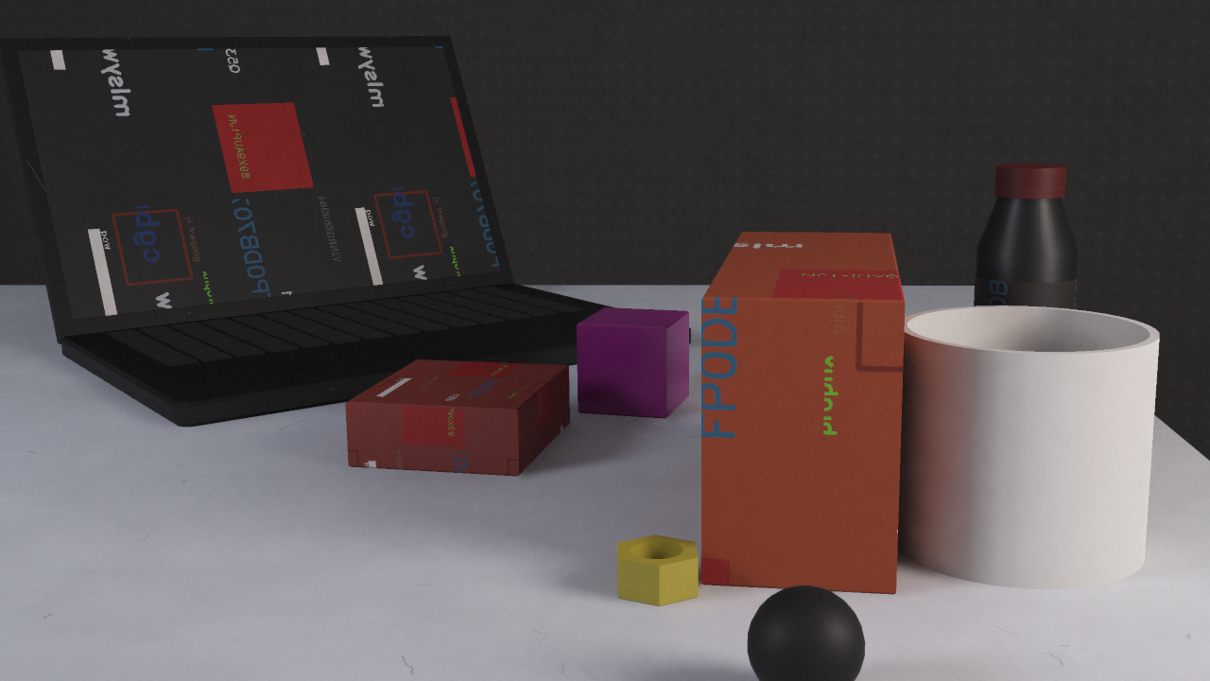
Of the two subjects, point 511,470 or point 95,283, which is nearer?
point 511,470

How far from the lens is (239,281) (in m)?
0.898

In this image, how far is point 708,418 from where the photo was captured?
45.5 centimetres

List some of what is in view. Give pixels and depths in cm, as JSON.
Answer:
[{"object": "box", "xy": [458, 417], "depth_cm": 58.9}, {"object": "nut", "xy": [657, 570], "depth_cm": 44.7}]

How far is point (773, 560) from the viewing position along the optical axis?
0.461 meters

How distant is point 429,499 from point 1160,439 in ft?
1.065

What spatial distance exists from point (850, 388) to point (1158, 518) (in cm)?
16.0

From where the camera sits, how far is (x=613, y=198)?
305.9 cm

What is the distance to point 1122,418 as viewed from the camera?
0.454 meters

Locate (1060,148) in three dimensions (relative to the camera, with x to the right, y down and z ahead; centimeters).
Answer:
(87.2, -36.8, 272.6)

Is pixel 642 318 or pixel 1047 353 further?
pixel 642 318

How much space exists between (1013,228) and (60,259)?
1.801ft

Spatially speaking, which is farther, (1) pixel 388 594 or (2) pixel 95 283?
(2) pixel 95 283

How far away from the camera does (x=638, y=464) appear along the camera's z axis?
1.979ft

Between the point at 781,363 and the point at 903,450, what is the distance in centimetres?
6.9

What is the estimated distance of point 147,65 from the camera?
90.6cm

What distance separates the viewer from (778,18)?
286.4 centimetres

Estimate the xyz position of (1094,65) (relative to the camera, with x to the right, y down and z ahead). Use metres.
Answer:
(0.920, -0.516, 2.677)
